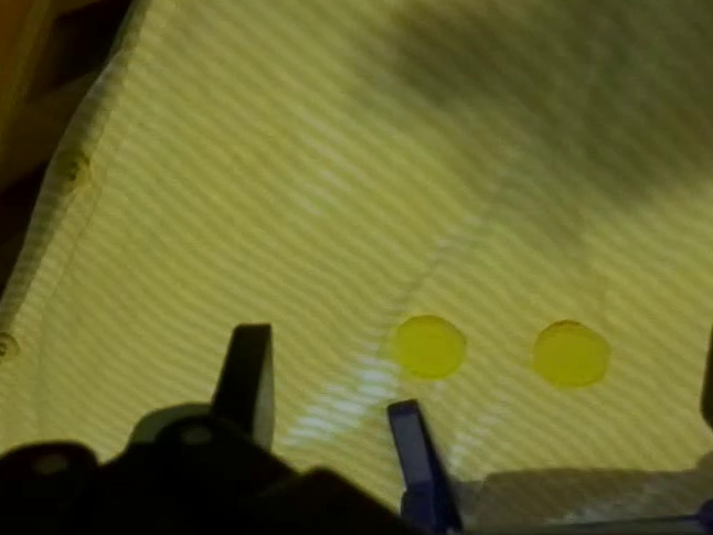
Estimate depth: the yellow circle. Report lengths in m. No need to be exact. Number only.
0.37
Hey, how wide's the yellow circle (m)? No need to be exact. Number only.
0.04
